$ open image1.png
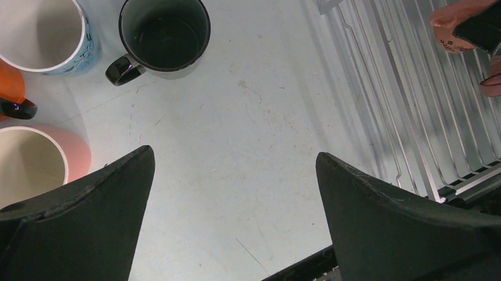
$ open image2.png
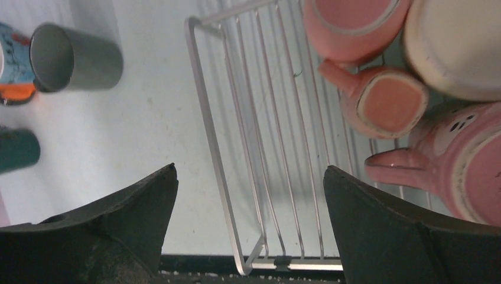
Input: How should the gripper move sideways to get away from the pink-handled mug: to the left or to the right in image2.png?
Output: left
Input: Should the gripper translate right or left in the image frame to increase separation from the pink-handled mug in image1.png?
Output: right
